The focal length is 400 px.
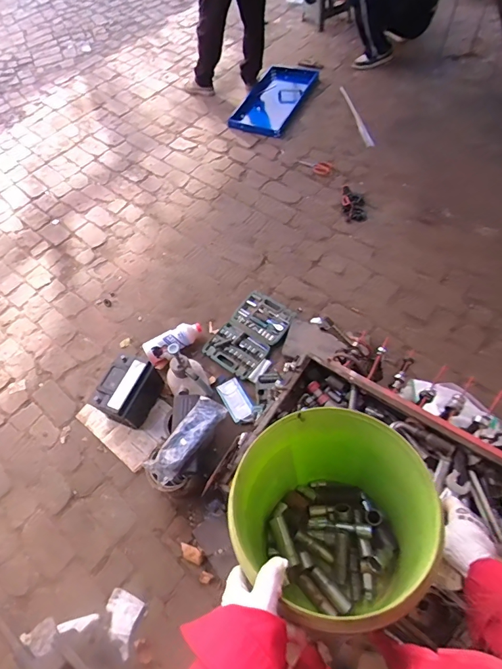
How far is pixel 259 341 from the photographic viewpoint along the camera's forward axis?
5.604ft

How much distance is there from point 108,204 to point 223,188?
601 mm

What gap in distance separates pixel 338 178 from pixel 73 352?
1.50m

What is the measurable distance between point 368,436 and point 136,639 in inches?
44.65

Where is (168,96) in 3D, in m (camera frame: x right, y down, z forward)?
(-0.469, -1.350, 2.297)

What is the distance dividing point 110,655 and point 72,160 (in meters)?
2.22

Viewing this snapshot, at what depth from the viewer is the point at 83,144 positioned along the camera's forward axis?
2222 millimetres

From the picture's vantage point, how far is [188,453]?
1320mm

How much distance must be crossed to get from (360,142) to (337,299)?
86.9 cm

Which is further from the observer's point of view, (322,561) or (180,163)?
(180,163)

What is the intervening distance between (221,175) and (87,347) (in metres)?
1.07

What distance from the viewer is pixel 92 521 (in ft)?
4.79

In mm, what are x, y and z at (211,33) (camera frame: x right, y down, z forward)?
(-184, -1412, 1898)

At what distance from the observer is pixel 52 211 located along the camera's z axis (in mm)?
2087

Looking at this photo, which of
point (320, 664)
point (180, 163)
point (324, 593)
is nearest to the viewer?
point (320, 664)

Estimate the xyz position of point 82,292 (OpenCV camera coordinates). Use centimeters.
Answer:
(-77.9, -19.3, 186.7)

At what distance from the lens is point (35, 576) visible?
4.585ft

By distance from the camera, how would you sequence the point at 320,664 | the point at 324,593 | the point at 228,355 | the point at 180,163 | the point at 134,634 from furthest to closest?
1. the point at 180,163
2. the point at 228,355
3. the point at 134,634
4. the point at 324,593
5. the point at 320,664

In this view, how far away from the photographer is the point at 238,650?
40.0 centimetres

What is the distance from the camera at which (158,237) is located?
197.8 cm

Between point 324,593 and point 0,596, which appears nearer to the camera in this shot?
point 324,593

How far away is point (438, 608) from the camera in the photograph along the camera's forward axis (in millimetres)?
693

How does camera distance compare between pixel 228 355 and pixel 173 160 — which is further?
pixel 173 160
